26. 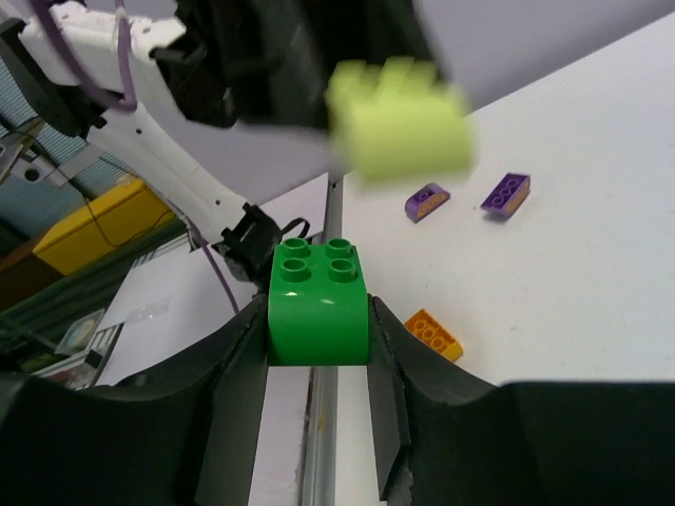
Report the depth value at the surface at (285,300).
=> 13.1 cm.
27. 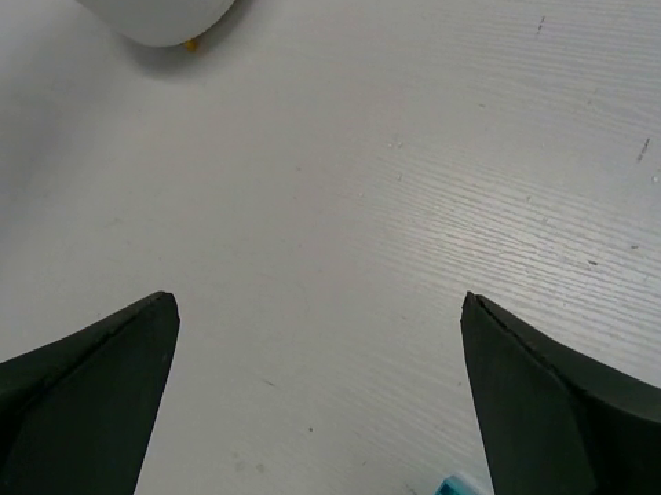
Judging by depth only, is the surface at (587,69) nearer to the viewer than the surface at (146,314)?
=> Nope.
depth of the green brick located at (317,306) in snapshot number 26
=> 13.0 cm.
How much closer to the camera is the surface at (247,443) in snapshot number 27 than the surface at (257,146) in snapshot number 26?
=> 47.3 cm.
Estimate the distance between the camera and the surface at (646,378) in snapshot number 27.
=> 26.4 cm.
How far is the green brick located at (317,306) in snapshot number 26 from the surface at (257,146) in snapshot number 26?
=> 75.0 cm.
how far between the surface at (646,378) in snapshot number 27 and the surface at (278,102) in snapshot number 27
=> 30.1 cm.
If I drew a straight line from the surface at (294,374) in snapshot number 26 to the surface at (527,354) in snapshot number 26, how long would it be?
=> 27.6 cm.
